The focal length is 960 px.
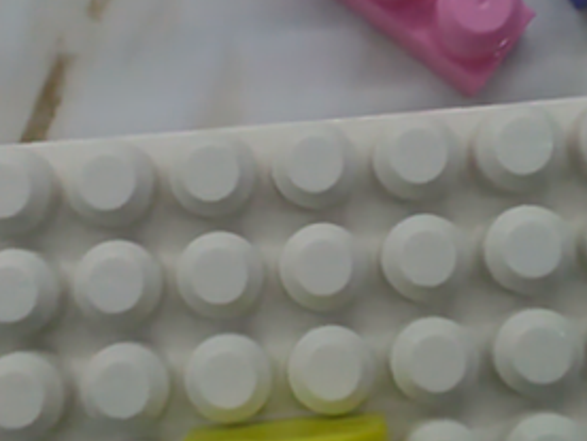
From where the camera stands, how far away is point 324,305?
291mm

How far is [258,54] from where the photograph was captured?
33.6 cm

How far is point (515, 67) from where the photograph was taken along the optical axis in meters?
0.335

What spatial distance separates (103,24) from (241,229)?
95 mm

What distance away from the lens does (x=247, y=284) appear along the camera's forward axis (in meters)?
0.289

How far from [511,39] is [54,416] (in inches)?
7.25

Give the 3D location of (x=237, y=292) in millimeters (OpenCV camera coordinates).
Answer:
(-17, 22, 288)

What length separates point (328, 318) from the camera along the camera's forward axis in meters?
0.295

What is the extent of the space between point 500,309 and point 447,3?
0.096 metres

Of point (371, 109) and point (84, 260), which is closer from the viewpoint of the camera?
point (84, 260)

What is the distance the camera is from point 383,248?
290 millimetres

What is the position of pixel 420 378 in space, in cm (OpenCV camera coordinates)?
(3.8, 4.7, 28.6)

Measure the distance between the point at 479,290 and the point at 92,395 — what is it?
12.1 cm

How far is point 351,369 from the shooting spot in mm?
286

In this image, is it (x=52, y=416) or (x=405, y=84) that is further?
(x=405, y=84)

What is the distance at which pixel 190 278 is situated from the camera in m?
0.289

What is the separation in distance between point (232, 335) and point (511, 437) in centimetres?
8.9

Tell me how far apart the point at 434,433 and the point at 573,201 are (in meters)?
0.082

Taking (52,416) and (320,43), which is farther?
(320,43)

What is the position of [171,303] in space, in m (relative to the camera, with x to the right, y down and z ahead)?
(-0.038, 0.026, 0.295)

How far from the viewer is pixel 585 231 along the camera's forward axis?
29.2 centimetres
